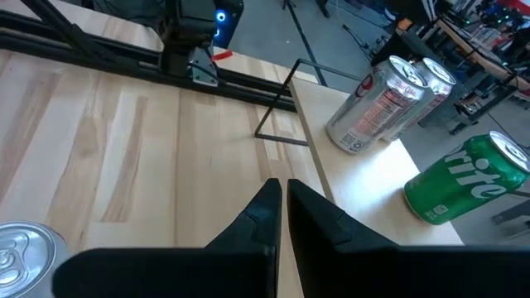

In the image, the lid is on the left.
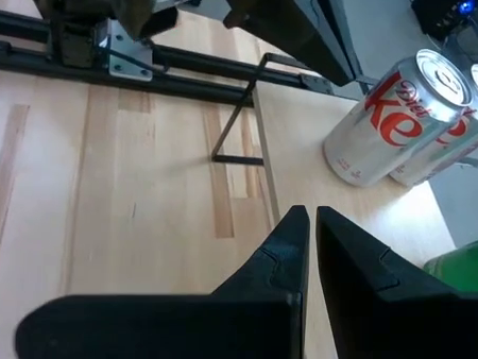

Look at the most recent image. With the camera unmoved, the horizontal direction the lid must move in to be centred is left.
